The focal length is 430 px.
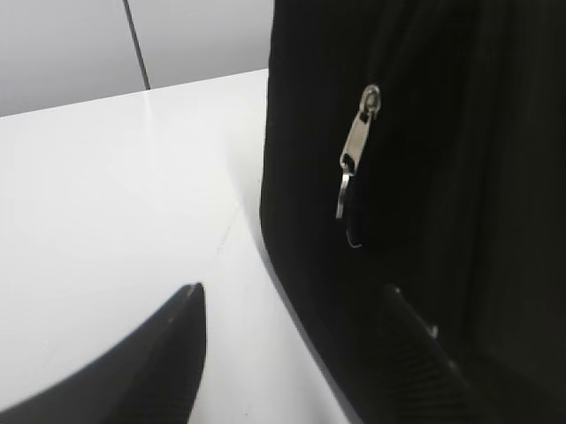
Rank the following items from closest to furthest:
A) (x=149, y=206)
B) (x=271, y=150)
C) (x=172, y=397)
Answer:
(x=172, y=397) < (x=271, y=150) < (x=149, y=206)

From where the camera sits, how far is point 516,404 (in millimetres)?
67

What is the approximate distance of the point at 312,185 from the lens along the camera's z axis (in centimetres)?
19.2

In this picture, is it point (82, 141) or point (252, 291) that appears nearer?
point (252, 291)

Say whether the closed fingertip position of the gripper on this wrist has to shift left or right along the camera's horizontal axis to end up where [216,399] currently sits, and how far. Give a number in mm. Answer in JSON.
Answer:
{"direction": "left", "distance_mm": 35}

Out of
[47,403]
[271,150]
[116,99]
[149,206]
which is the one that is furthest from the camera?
[116,99]

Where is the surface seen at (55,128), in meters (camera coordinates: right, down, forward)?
(-0.214, -0.066, 0.406)

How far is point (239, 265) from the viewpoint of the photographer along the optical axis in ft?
0.88

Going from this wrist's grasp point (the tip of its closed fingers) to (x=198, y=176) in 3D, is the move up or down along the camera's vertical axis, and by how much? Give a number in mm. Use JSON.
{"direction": "up", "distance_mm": 51}

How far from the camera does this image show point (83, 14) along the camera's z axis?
1.461 ft

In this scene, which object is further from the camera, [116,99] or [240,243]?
[116,99]

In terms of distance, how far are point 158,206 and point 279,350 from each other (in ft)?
0.48

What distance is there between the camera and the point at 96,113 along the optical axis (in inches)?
16.81

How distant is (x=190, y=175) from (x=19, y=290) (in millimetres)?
140

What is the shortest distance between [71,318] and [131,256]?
50 millimetres

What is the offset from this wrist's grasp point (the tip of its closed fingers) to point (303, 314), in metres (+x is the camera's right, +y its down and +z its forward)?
(0.007, 0.028, 0.109)

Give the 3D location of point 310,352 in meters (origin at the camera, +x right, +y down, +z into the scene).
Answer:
(0.013, 0.078, 0.222)

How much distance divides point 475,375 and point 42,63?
0.51 metres

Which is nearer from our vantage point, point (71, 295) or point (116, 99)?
point (71, 295)

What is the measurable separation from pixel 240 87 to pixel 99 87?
164 millimetres

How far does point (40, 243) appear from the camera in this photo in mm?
287

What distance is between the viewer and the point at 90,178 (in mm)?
343

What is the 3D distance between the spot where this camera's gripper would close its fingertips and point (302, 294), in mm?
105

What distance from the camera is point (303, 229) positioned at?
20.8cm

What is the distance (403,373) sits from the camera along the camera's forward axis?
9.6 cm

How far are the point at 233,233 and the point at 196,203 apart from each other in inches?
1.74

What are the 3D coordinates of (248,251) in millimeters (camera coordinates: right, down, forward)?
(-24, 33, 278)
